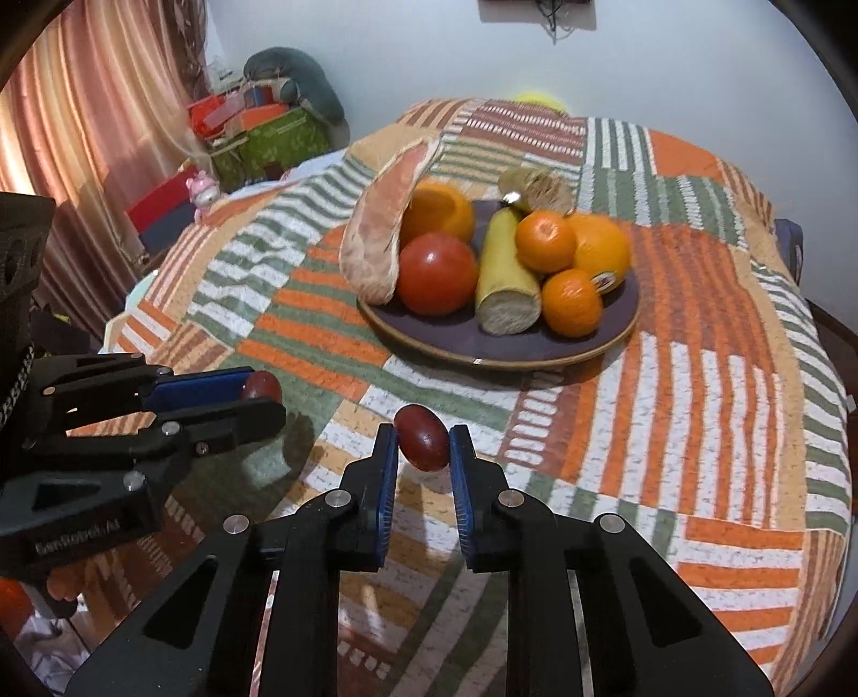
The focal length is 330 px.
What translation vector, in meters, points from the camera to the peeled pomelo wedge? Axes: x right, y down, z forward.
(-0.027, -0.066, 0.177)
